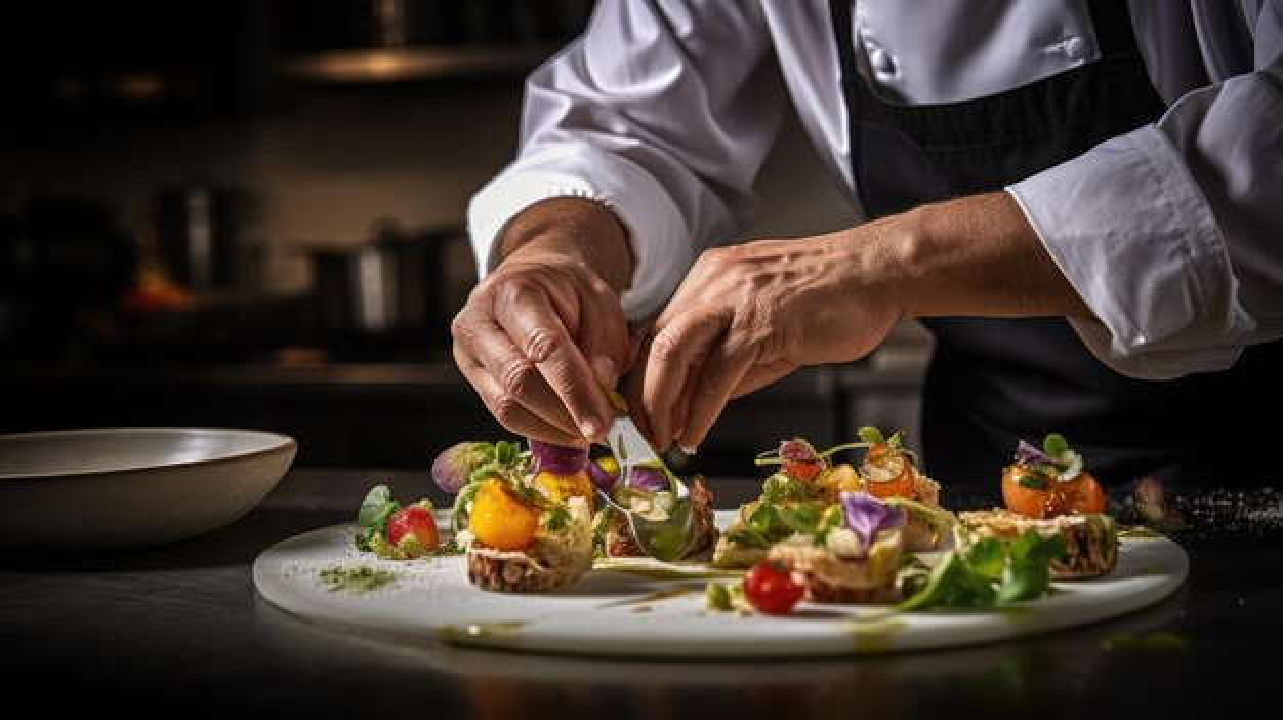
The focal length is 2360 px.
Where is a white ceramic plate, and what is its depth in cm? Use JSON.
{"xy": [665, 610], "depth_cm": 123.2}
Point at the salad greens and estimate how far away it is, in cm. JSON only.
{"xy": [984, 573], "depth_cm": 122.8}
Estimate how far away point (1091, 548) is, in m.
1.28
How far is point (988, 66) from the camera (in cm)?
174.0
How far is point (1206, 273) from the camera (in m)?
1.38
